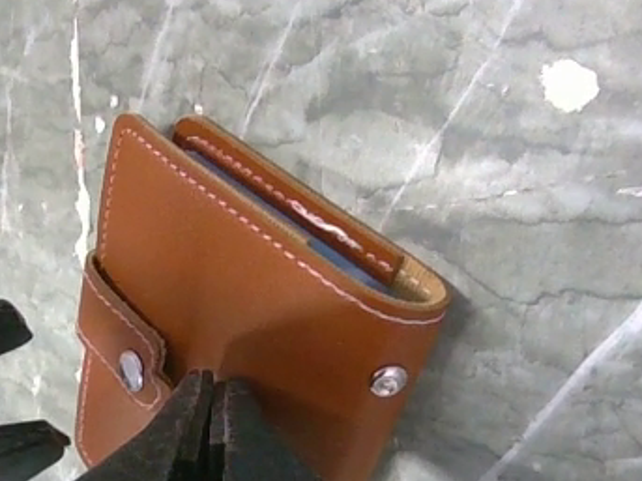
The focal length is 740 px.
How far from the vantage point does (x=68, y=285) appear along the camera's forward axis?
0.206 meters

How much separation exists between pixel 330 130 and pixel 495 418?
58mm

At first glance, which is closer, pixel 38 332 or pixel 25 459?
pixel 25 459

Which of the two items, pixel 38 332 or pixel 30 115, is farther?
pixel 38 332

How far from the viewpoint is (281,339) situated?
135 millimetres

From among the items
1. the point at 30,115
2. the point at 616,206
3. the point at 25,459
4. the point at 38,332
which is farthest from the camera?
the point at 38,332

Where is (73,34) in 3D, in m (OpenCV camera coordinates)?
(-0.059, -0.049, 0.174)

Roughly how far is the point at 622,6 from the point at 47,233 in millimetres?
159

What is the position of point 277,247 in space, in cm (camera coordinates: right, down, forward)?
(-0.8, 0.1, 13.0)

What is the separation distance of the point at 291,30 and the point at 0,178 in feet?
0.400

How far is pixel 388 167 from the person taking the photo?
0.423ft

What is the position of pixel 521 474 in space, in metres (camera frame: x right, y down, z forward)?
(0.034, 0.040, 0.128)

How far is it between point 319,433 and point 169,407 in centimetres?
3.1

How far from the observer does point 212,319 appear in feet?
0.482

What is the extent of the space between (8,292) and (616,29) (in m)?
0.195

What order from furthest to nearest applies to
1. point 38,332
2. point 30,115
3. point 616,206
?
1. point 38,332
2. point 30,115
3. point 616,206

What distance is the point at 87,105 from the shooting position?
0.584ft

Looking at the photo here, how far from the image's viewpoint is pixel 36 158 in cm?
19.8

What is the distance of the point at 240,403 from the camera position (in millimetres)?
119

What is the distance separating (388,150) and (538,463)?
0.058 m

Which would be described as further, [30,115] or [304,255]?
[30,115]

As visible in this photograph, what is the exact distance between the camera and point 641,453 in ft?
0.373

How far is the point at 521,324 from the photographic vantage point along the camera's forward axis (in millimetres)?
121
